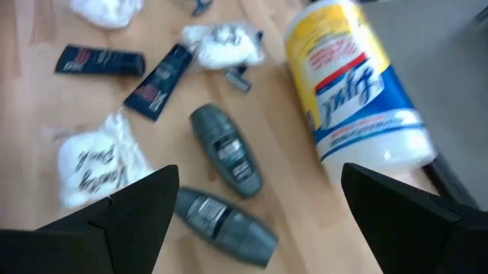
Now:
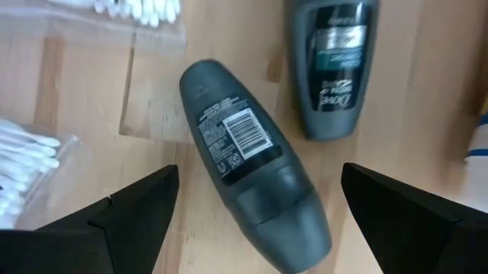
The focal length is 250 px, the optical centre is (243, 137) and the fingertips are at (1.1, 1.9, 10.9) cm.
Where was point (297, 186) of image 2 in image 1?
[245, 220]
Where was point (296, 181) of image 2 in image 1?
[244, 218]
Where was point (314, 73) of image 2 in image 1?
[228, 167]
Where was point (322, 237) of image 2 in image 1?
[269, 236]
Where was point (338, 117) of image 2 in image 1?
[250, 180]
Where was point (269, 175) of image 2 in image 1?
[230, 222]
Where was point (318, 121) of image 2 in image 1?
[243, 187]
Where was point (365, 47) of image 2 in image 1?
[243, 146]
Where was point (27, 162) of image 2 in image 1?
out of view
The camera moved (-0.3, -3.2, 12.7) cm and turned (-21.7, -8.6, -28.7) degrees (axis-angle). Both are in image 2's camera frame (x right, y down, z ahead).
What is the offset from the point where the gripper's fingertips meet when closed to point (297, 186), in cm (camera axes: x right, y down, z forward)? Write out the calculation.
Match in image 1: (245, 220)
Lens distortion: small
Without the rotation = (245, 220) rotated by (21.7, 8.6, 28.7) degrees = (265, 127)
Shift in y = 127 - 186 = -59 px
Pixels from centre = 127 - 137 = -10 px
Depth = (focal length × move down - pixels from centre × move ahead) / shift = (250 × (-3.2) - (-10) × 12.7) / (-59) = (-800 - (-127)) / (-59) = -673 / (-59) = 11.4 cm
Right of the camera = (x - centre x) × depth / focal length = (297 - 243) × 11.4 / 250 = 2.5 cm
Down from the camera = (y - centre y) × depth / focal length = (186 - 137) × 11.4 / 250 = 2.2 cm
From the fingertips = (right, down, depth) - fingertips = (2.5, 2.2, 11.4) - (1.1, 1.9, 10.9) = (1.4, 0.3, 0.5) cm
Between the fingers? yes
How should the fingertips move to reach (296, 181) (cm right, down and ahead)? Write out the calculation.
Match in image 1: (244, 218)
Lens distortion: small
Without the rotation = (244, 218) rotated by (21.7, 8.6, 28.7) degrees = (265, 124)
Shift in y = 124 - 181 = -57 px
Pixels from centre = 124 - 137 = -13 px
Depth = (focal length × move down - pixels from centre × move ahead) / shift = (250 × (-3.2) - (-13) × 12.7) / (-57) = (-800 - (-165.1)) / (-57) = -634.9 / (-57) = 11.1 cm
Right of the camera = (x - centre x) × depth / focal length = (296 - 243) × 11.1 / 250 = 2.4 cm
Down from the camera = (y - centre y) × depth / focal length = (181 - 137) × 11.1 / 250 = 2.0 cm
From the fingertips = (right, down, depth) - fingertips = (2.4, 2.0, 11.1) - (1.1, 1.9, 10.9) = (1.3, 0.1, 0.2) cm
Between the fingers? yes
